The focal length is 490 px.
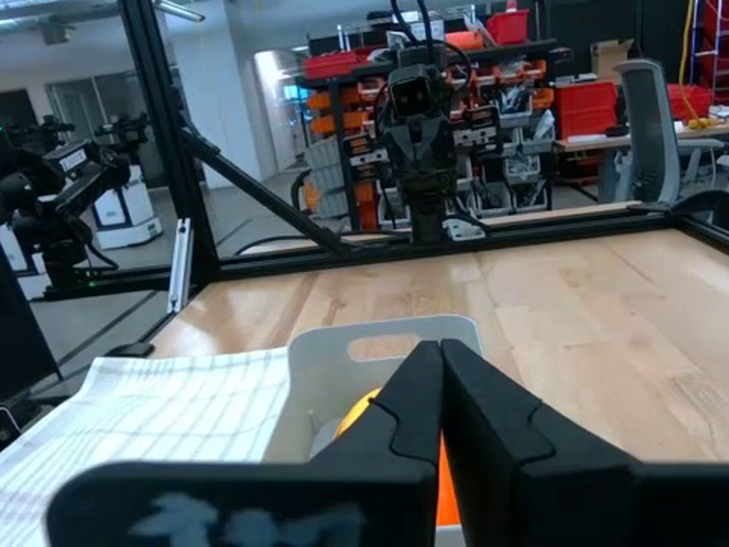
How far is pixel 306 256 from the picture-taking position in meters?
0.783

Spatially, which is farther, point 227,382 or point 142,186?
point 142,186

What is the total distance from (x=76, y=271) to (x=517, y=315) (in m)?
0.678

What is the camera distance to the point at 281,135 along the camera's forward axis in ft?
16.739

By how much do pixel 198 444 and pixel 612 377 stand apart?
1.066 ft

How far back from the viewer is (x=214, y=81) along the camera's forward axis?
16.060 ft

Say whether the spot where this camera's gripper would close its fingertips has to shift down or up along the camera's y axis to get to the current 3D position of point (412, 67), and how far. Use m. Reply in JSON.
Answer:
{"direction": "up", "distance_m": 0.251}

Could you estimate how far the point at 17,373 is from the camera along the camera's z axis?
2326mm

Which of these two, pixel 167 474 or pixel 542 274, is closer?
pixel 167 474

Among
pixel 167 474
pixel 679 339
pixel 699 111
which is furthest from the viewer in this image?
pixel 699 111

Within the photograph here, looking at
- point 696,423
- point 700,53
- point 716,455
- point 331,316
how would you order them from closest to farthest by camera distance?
1. point 716,455
2. point 696,423
3. point 331,316
4. point 700,53

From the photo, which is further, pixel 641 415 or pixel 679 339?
pixel 679 339

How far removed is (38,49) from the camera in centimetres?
441.3

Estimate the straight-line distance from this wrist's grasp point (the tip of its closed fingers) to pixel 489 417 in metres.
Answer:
0.040

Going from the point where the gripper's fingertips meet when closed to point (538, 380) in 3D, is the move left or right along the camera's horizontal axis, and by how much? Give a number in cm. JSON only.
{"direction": "right", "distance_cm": 12.7}

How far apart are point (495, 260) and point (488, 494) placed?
0.633 meters

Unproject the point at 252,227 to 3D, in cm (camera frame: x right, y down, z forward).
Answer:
(-74.7, -31.2, 338.3)

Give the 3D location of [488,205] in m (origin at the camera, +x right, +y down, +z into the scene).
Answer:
(0.590, -0.320, 2.323)

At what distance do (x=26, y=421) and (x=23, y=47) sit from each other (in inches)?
204.58

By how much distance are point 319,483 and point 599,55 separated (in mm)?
4214

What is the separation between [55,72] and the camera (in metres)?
4.460

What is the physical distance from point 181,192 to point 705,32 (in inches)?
165.98

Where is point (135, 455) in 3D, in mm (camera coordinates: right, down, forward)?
(-164, 131, 361)

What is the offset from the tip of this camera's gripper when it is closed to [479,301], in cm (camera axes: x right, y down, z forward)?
(11.6, 1.3, 45.4)

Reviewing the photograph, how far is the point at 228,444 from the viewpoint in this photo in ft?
1.198

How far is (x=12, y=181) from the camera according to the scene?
0.713 m

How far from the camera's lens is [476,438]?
0.073 m
